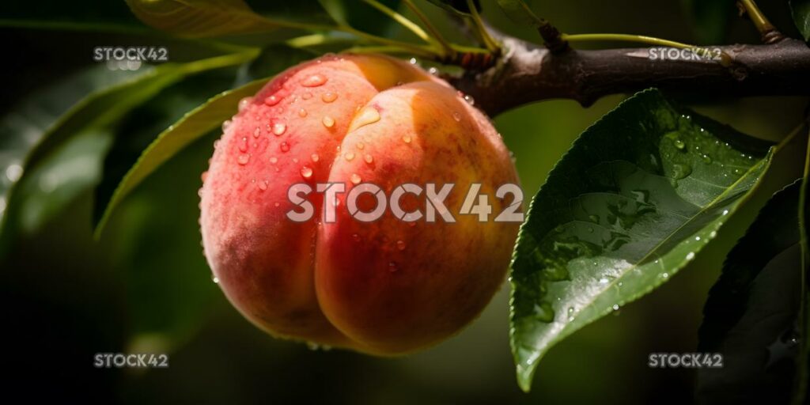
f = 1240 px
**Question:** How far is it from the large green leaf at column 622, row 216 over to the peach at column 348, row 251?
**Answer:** Roughly 6.2 cm.

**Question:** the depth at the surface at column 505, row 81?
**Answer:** The camera is 32.1 cm from the surface at column 505, row 81.

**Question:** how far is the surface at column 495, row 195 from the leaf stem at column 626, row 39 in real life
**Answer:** Best guess: 4.8 cm.

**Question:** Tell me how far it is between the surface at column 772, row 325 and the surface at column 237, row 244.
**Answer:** About 12.1 cm.

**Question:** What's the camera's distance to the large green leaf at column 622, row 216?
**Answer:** I'd estimate 26.8 cm.

